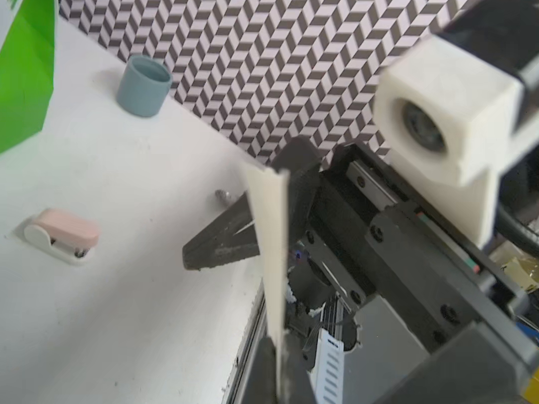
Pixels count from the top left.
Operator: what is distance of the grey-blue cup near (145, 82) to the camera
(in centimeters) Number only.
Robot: 54.2
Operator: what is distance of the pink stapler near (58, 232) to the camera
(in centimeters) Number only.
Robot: 34.3
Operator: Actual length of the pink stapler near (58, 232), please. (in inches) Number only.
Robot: 2.6
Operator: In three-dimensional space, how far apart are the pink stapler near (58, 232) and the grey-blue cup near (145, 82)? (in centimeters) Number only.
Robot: 27.2
